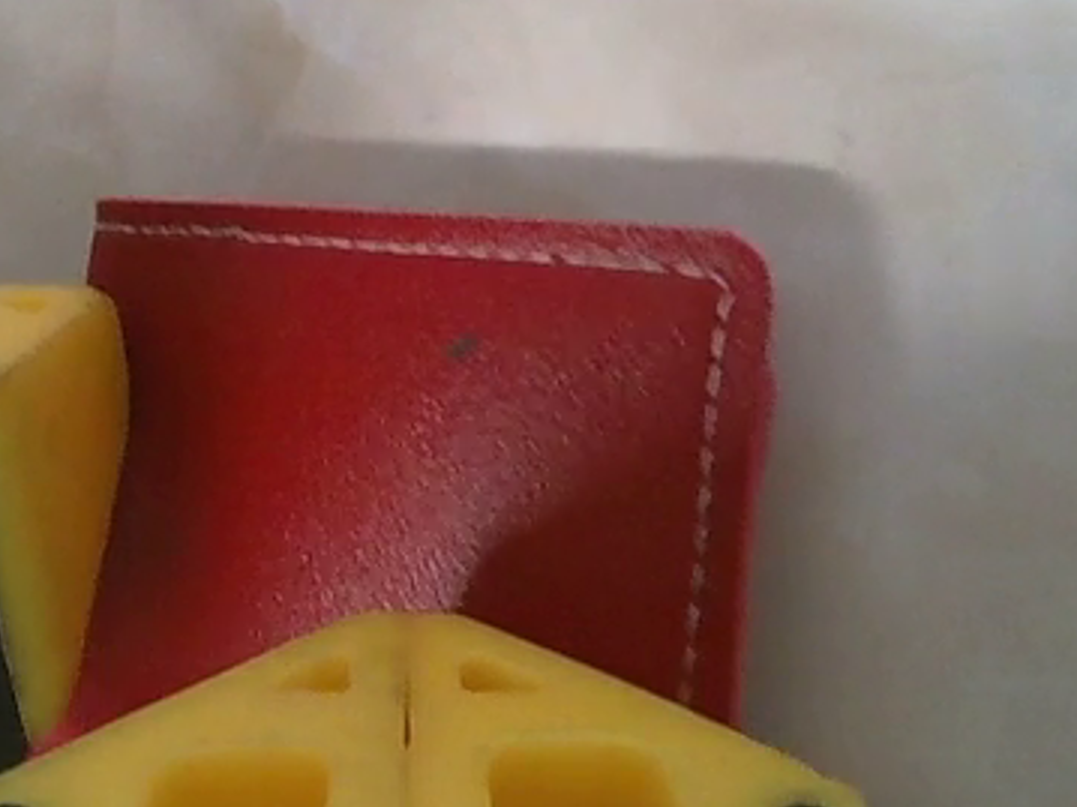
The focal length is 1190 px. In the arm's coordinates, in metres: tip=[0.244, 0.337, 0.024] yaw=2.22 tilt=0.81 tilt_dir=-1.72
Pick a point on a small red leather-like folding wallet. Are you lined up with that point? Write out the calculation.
Small red leather-like folding wallet: pixel (496, 421)
Going straight down, the gripper lands at: (523, 635)
Error right in the image ≈ 0.004 m
Error up in the image ≈ 0.020 m
Image right, in the arm's axes = (cos(yaw), sin(yaw)) = (cos(2.22), sin(2.22)) = (-0.605, 0.797)
Image up, in the arm's axes = (-sin(yaw), cos(yaw)) = (-0.797, -0.605)
Move = error right × image right + error up × image up = 0.004 × (-0.605, 0.797) + 0.020 × (-0.797, -0.605) = (-0.018, -0.009) m
Goal = tip + move = (0.244, 0.337) + (-0.018, -0.009) = (0.226, 0.328) m
Distance to move = √((-0.018)² + (-0.009)²) = 0.02012 m
Lined up (within 0.02 m)? 0.02012 ≥ 0.02, so no
